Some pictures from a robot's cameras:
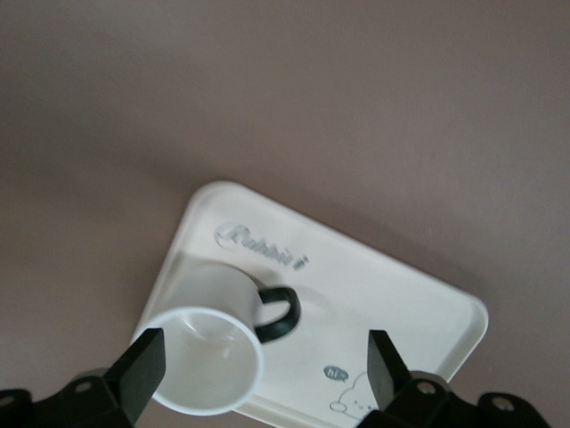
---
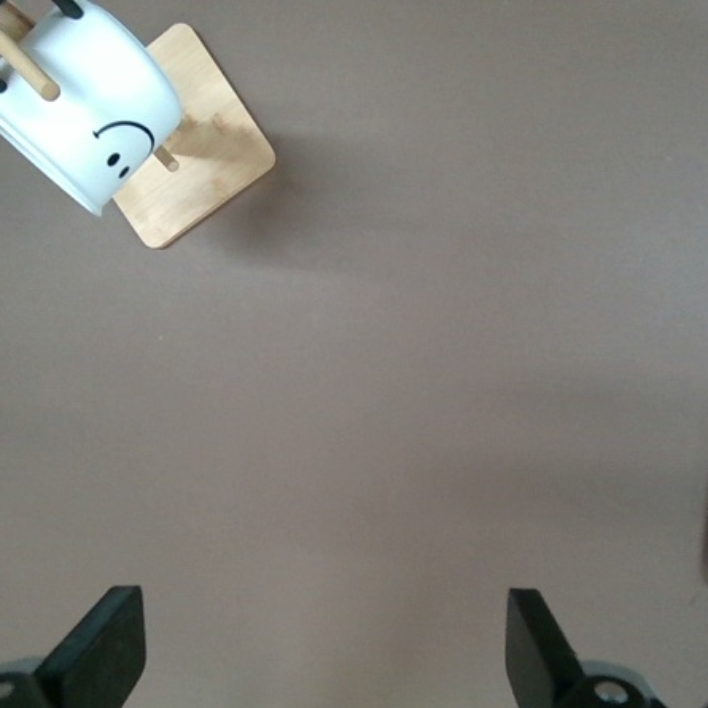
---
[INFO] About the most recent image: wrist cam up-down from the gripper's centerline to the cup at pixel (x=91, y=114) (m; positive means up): 0.198
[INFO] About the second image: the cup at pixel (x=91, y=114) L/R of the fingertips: left
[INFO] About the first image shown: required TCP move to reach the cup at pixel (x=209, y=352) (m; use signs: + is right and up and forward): -0.062, -0.075, 0.147
